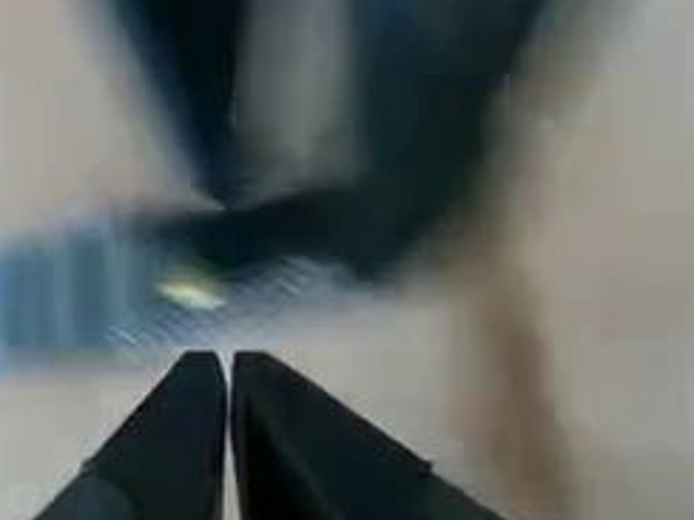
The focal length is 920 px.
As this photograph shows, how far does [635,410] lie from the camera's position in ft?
0.40

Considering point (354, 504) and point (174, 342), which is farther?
point (174, 342)

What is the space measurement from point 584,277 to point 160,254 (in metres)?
0.06

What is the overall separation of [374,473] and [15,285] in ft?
0.25

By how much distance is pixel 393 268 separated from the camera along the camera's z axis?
127mm

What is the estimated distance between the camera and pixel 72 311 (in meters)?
0.13

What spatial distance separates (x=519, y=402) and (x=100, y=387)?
0.06 metres

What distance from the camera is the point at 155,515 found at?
0.209ft

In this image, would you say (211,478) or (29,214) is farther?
(29,214)

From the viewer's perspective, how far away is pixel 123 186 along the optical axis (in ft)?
0.44

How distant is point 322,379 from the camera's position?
0.410ft

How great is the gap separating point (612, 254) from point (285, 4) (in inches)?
2.08

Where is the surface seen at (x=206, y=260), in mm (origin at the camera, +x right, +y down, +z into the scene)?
(-20, 0, 127)

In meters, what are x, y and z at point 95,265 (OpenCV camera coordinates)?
(-0.036, 0.001, 0.130)

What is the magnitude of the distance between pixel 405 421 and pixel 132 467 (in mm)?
58

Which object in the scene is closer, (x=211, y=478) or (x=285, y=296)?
(x=211, y=478)

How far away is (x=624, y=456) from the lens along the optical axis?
121mm

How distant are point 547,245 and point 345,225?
26 mm

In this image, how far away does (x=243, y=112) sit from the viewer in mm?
120

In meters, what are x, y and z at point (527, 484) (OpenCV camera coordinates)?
(0.021, 0.028, 0.121)

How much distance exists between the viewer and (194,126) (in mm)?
116
